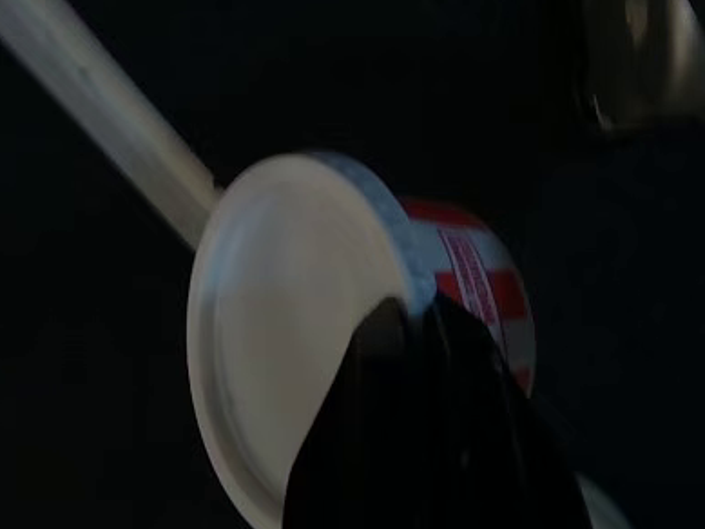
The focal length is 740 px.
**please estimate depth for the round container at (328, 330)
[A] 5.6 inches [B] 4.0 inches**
A

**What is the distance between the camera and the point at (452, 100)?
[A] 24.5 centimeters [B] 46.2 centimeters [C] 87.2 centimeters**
B

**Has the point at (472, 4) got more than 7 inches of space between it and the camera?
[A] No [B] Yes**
B

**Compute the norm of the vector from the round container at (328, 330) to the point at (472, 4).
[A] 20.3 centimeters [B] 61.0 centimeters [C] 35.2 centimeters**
C

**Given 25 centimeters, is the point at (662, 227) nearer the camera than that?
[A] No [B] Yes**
A

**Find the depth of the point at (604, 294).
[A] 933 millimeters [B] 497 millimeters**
B

